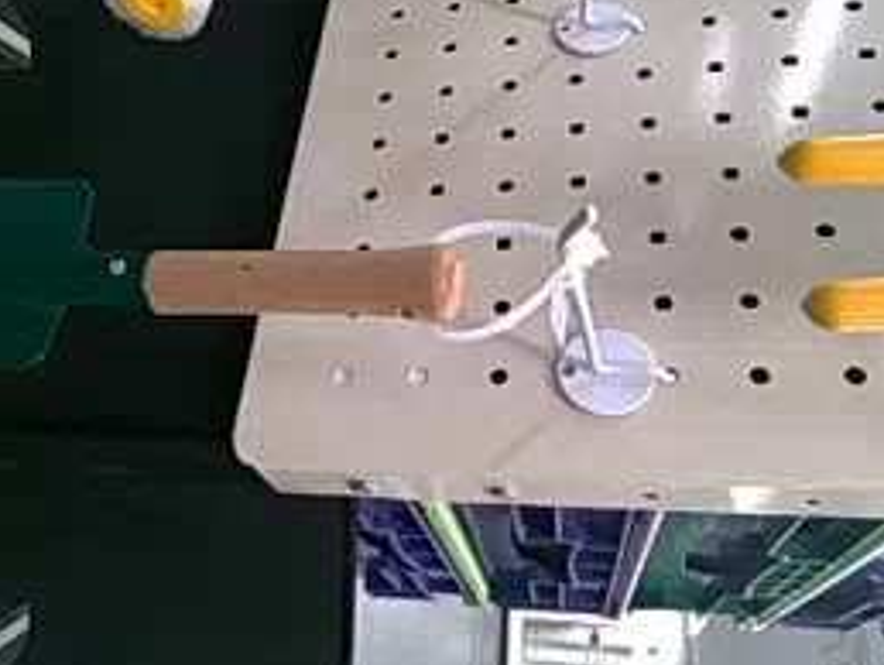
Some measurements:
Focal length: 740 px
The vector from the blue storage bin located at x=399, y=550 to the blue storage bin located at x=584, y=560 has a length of 11 cm.
